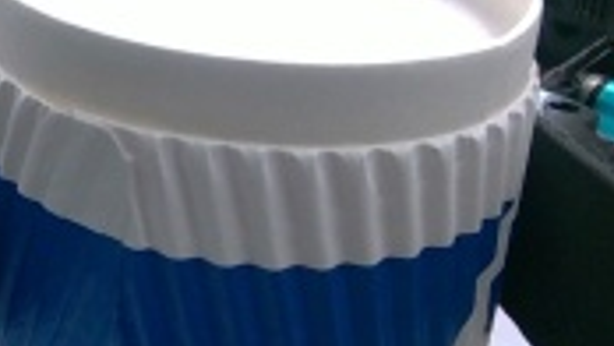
Work out how far the cup at (234, 231) is from the camera's viewpoint.
A) 66 mm
B) 105 mm
A)
What's the depth of the surface at (97, 167) in this frame?
A) 65 mm
B) 33 mm
A)
What's the camera's distance to the surface at (97, 188)?
A) 65 mm
B) 28 mm
C) 43 mm
A)
Find the real distance, not the image one, between the surface at (400, 213) and the cup at (234, 231). [millimetres] No need to be exact.
15 mm
The surface at (312, 252) is how far from the camera?
A) 32 mm
B) 68 mm
B)
Could you estimate how far the surface at (375, 132) is from the camera?
A) 67 mm
B) 40 mm
A)
From this vantage point, how far off is the surface at (192, 231)?
A) 66 mm
B) 141 mm
C) 303 mm
D) 31 mm
A)
